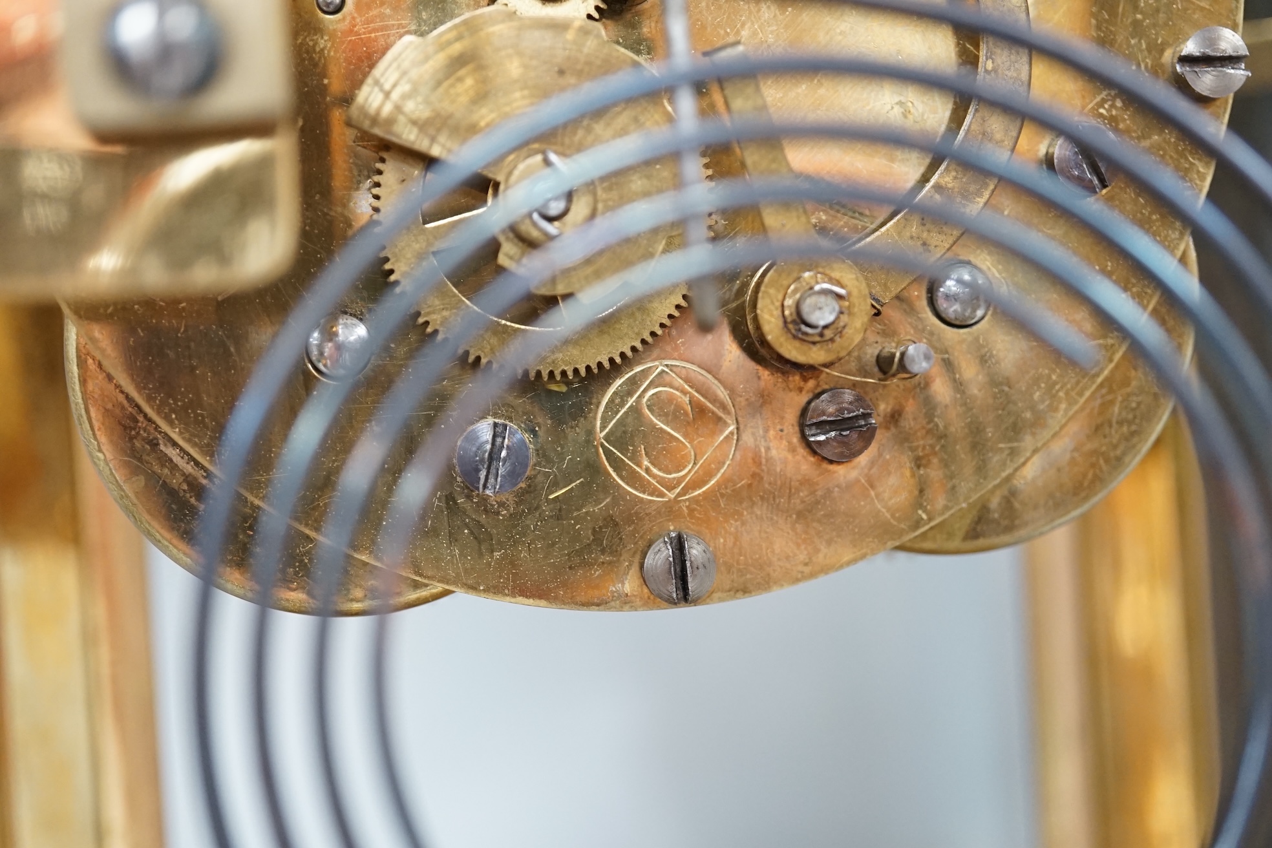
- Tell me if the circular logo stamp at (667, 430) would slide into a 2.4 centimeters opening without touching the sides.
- Yep.
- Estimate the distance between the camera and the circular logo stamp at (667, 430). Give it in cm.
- I'd estimate 13.9 centimeters.
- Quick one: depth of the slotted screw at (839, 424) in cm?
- Looks like 14.0 centimeters.
